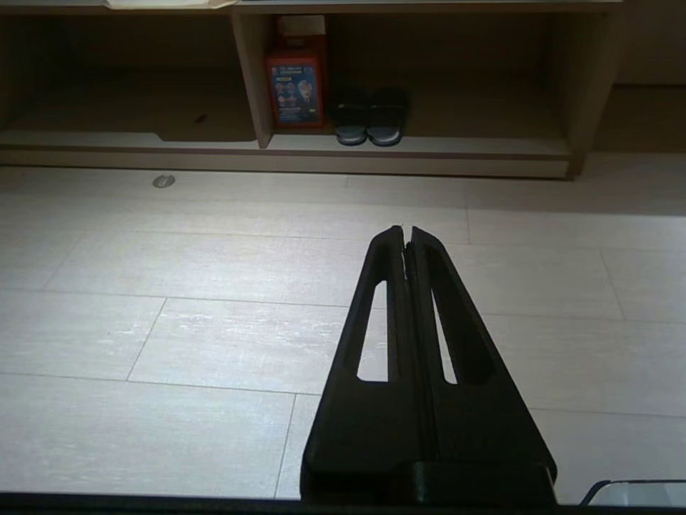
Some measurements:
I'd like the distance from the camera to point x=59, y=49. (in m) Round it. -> 1.56 metres
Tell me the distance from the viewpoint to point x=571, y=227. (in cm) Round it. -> 106 centimetres
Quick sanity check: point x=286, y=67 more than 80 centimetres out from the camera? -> yes
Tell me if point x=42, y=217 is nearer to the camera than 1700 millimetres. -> yes
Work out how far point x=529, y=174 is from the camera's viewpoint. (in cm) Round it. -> 118 centimetres
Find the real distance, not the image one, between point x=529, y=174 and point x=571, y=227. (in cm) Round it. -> 20 centimetres
